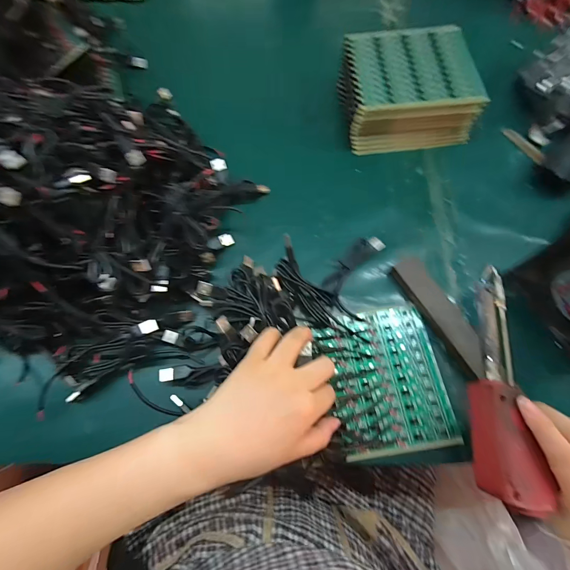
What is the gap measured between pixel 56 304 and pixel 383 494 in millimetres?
456

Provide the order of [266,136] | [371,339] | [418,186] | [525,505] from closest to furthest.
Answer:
[525,505] < [371,339] < [418,186] < [266,136]

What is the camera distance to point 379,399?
0.31 m

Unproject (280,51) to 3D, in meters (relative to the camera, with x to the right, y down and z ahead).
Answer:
(-0.010, -0.458, 0.592)

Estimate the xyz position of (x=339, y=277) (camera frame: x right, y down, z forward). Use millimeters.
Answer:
(63, -8, 352)

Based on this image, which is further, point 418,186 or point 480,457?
point 418,186

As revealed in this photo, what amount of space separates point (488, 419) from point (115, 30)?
2.608 feet

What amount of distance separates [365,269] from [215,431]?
0.24 meters

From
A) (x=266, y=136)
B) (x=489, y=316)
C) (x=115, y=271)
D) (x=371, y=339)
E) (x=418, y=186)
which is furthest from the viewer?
(x=266, y=136)

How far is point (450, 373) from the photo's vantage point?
0.31m

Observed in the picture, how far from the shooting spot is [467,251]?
0.36 metres

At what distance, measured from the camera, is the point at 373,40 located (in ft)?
1.37

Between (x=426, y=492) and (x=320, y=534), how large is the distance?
0.652 feet

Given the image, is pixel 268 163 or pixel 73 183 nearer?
pixel 73 183

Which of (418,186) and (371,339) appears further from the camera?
(418,186)

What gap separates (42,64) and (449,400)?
66.2 cm

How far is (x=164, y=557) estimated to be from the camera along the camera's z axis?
0.30 meters

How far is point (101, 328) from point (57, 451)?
0.13m

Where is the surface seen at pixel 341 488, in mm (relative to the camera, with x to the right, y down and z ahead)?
(71, 253, 376)

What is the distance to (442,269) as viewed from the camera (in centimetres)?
35.5

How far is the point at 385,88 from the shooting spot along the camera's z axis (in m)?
0.39

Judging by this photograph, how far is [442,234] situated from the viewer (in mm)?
374

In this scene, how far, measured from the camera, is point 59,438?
0.30 meters
